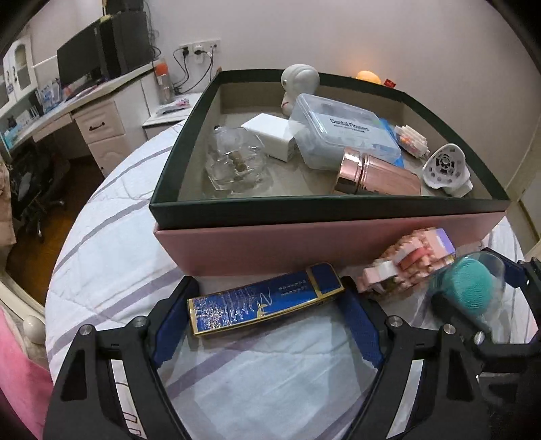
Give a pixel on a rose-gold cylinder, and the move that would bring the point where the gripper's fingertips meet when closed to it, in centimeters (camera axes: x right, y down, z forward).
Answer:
(379, 176), offset (6.2, -6.0, -3.1)

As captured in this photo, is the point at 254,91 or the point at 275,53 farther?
the point at 275,53

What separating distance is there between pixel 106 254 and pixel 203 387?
110mm

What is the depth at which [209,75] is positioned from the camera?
0.974 m

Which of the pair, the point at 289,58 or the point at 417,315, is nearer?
the point at 417,315

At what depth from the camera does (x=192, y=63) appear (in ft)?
2.952

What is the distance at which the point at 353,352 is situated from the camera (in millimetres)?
88

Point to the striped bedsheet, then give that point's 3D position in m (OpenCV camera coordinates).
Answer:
(112, 271), at (-0.103, 0.032, 0.109)

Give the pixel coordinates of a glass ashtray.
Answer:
(237, 162)

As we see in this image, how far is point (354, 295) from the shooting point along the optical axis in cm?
9.1

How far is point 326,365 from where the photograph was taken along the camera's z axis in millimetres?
84

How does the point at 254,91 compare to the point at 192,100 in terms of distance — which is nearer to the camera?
the point at 254,91

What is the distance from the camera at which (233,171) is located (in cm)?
15.1

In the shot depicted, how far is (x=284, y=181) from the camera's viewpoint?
15.8 centimetres

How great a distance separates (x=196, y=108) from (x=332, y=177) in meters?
0.121

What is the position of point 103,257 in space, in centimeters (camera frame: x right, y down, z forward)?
(-11.6, 2.5, 11.5)

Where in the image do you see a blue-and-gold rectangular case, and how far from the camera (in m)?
(267,300), 0.096 m

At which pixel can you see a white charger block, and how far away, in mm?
(271,135), 159 mm

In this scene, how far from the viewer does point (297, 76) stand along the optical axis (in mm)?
185

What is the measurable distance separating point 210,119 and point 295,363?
0.197 metres

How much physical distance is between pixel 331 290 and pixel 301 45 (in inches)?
49.63

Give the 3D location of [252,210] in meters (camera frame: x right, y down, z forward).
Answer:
(-0.005, -0.005, 0.077)
